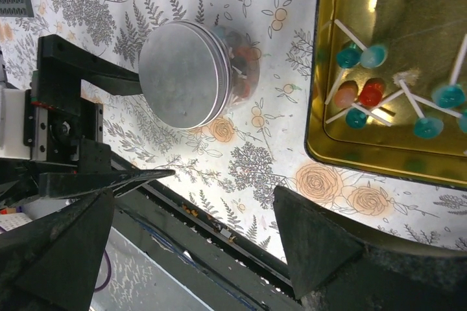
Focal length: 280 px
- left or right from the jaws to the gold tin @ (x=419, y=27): right
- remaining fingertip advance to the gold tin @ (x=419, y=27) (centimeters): 9
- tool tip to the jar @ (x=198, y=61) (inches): 4
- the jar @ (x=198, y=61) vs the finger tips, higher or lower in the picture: higher
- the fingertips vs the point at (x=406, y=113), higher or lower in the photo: lower
